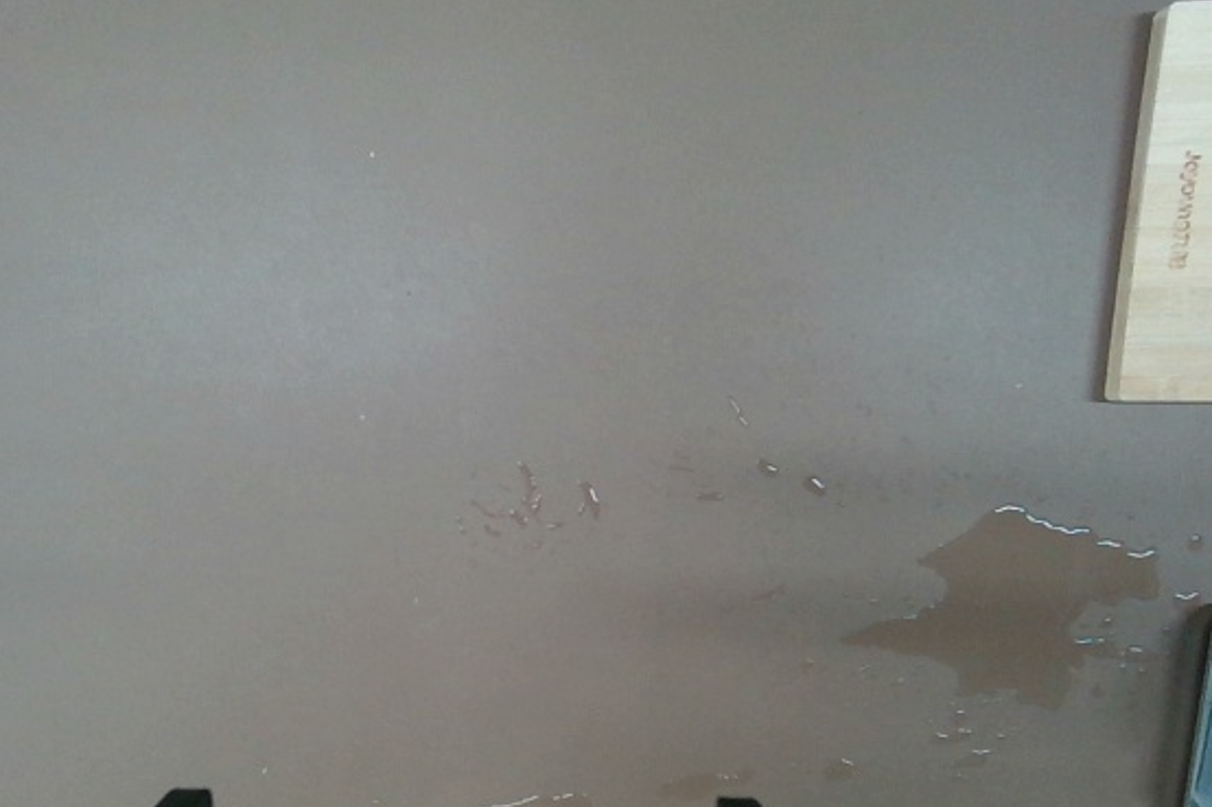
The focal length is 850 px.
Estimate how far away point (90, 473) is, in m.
0.618
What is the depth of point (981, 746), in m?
0.615
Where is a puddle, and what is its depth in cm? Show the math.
Location: (1020, 574)
Edge pixels: (973, 691), (1037, 517)
Apparent span = √((1037 - 973)² + (691 - 517)²) = 185 px
True span ≈ 13.2 cm
Distance = focal length × true span / apparent span = 850 × 13.2 / 185 = 60.6 cm
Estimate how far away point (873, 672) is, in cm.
61.0
